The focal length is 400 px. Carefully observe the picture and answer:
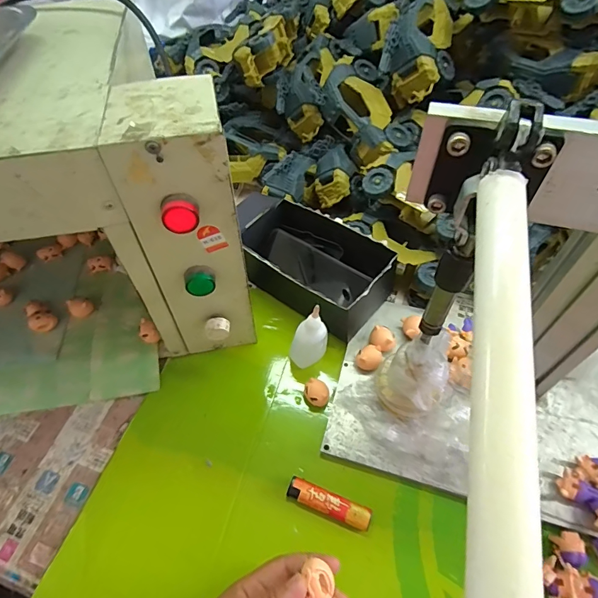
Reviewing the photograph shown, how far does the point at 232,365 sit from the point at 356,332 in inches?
6.02

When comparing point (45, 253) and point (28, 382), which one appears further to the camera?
point (45, 253)

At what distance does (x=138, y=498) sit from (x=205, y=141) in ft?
1.109

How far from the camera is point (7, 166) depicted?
251 mm

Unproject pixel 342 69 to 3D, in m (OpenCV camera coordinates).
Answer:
(0.057, -0.311, 0.552)

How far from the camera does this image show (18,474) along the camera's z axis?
40.2 centimetres

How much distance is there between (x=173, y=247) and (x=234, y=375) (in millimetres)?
188

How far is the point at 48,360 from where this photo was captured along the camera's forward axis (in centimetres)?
46.1

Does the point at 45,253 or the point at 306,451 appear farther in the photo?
the point at 45,253

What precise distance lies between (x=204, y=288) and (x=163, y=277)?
1.51 inches

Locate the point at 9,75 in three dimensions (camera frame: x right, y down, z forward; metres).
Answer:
(-0.239, -0.185, 0.320)

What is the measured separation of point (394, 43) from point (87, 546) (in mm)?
658

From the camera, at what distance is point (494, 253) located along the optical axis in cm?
17.6

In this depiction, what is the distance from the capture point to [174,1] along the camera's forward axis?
83.9 centimetres

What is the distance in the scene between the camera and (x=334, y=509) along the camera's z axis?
37.9 centimetres

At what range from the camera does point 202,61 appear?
2.203ft

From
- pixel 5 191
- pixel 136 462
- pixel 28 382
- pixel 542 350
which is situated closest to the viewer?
pixel 5 191

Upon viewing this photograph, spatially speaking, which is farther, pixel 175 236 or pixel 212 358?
pixel 212 358

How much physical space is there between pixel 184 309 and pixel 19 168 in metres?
0.188

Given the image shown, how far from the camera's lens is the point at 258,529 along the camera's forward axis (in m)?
0.374

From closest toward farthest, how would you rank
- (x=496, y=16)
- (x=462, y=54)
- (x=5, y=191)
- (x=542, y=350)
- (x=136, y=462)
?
(x=5, y=191) → (x=542, y=350) → (x=136, y=462) → (x=496, y=16) → (x=462, y=54)

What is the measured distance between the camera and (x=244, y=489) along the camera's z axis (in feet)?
1.288

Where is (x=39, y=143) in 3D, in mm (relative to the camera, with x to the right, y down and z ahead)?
(-174, -104, 260)
